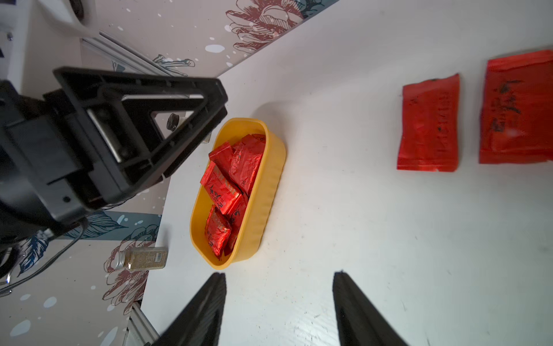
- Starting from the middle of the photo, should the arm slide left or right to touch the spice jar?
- Left
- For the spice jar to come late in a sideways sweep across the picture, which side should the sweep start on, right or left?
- Right
